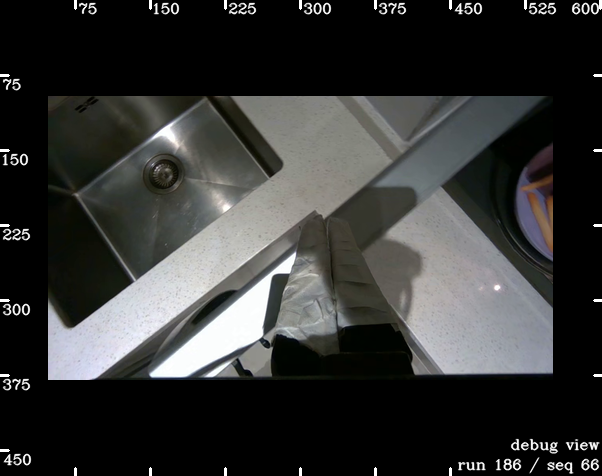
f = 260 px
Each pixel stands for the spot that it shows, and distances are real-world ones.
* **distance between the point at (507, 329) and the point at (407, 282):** 178 mm.
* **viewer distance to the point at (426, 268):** 430 mm.
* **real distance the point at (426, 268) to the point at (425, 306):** 62 mm.
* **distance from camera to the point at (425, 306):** 427 mm.
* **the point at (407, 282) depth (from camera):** 430 mm.
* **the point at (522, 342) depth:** 418 mm.
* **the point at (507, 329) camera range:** 421 mm.
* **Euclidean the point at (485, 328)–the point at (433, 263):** 137 mm.
